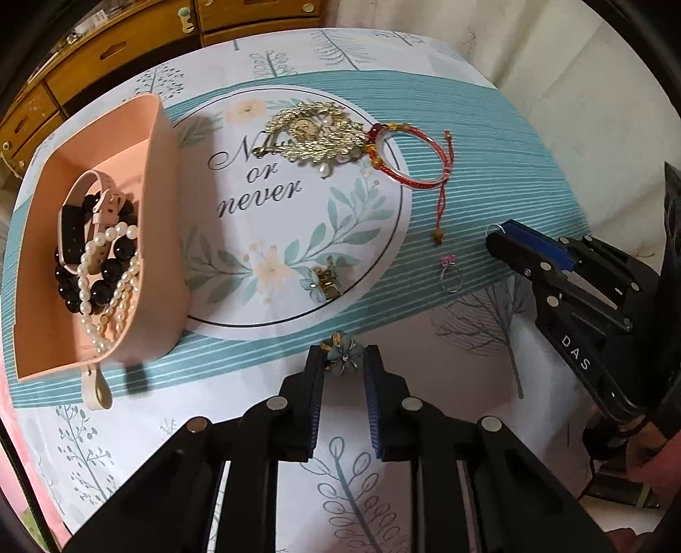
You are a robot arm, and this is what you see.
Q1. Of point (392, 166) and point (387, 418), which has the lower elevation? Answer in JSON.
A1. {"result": "point (392, 166)"}

